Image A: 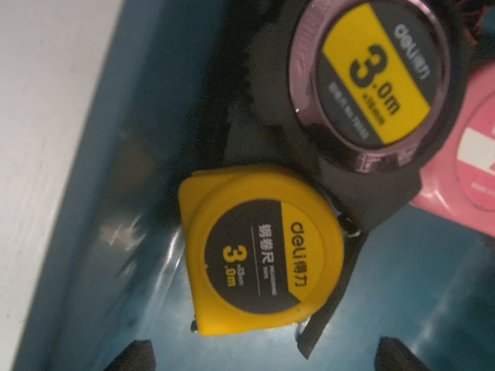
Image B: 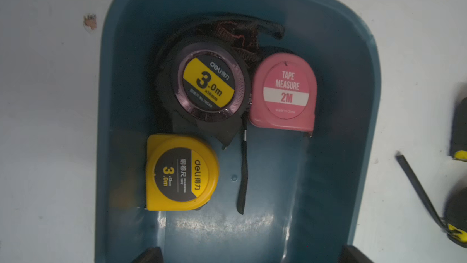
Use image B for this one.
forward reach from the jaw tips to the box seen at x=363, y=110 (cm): 7.3
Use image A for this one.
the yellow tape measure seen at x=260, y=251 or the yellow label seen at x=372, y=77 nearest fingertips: yellow tape measure
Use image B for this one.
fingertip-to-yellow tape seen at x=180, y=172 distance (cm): 7.0
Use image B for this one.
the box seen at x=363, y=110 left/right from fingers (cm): 9.3 to the right
